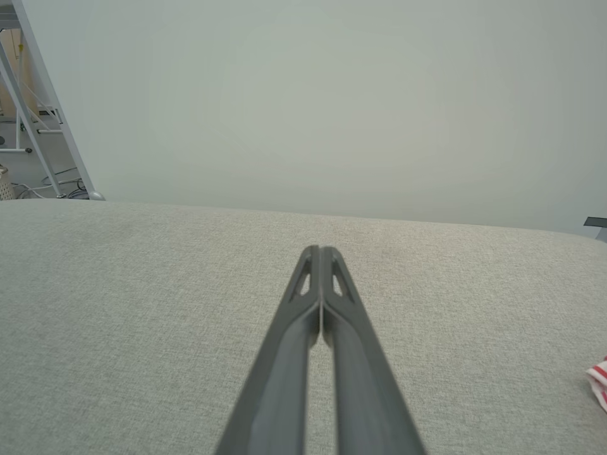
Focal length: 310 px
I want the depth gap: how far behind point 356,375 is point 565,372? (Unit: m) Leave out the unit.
0.166

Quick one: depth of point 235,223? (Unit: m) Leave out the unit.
0.437

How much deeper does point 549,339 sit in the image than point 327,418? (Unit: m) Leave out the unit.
0.049

